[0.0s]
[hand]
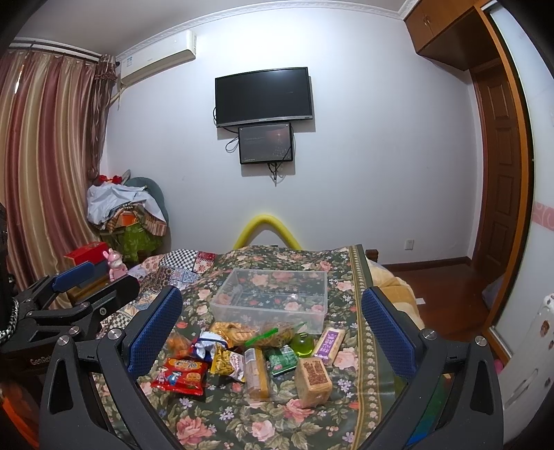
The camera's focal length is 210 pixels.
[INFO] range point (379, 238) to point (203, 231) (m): 1.51
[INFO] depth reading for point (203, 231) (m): 1.81
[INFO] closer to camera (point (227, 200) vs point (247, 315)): point (247, 315)
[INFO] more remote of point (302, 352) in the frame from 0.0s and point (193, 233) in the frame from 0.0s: point (193, 233) in the frame from 0.0s
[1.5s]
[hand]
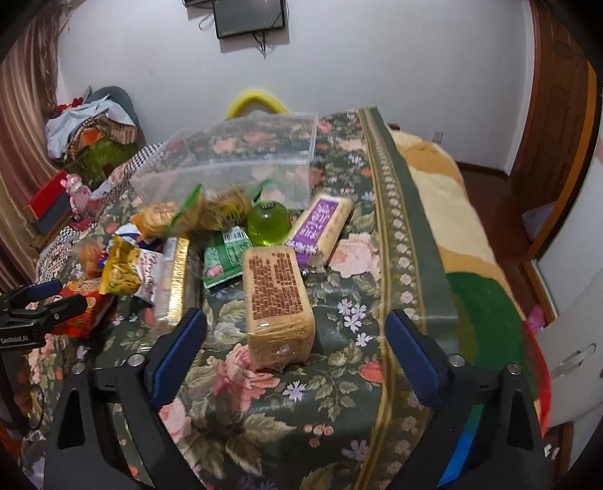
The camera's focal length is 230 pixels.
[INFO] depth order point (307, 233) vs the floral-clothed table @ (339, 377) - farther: point (307, 233)
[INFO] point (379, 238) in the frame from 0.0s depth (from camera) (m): 1.64
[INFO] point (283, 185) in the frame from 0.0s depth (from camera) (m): 1.62
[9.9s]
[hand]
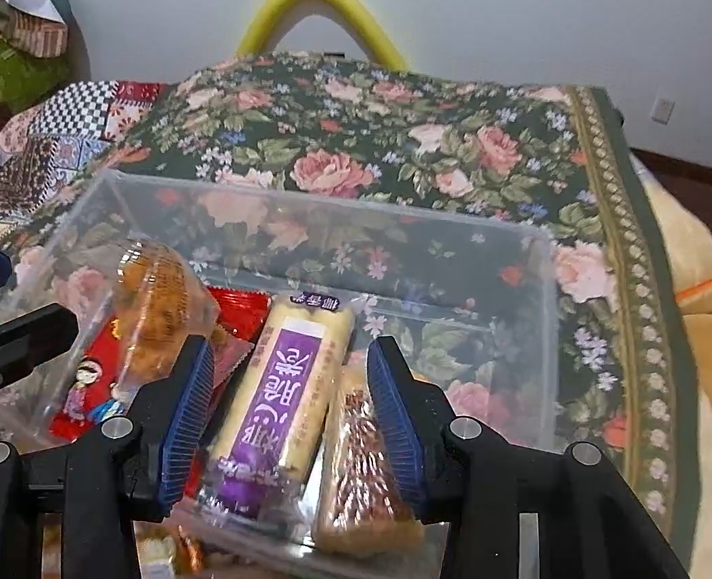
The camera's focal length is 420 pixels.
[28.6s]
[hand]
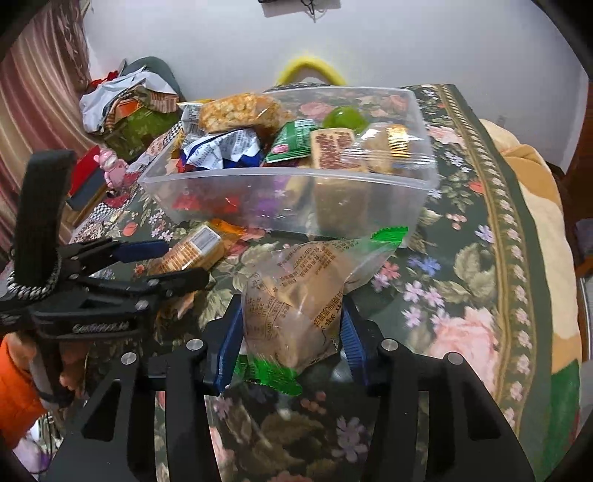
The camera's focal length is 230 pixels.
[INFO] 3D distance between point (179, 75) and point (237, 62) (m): 0.45
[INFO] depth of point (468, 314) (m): 0.11
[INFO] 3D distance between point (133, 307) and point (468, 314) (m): 0.20
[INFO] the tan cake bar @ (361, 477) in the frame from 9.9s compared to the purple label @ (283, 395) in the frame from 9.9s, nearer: tan cake bar
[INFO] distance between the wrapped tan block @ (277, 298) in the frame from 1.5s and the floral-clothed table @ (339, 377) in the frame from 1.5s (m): 0.08
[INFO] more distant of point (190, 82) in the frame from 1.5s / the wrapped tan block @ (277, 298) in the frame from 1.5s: point (190, 82) in the frame from 1.5s
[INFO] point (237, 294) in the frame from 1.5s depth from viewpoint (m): 0.22
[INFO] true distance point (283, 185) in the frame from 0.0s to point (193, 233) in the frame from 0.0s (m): 0.90
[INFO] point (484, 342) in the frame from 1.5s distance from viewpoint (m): 0.16
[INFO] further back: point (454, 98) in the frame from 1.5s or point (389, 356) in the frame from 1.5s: point (454, 98) in the frame from 1.5s
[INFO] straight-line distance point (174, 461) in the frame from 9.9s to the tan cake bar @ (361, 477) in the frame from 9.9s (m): 0.09
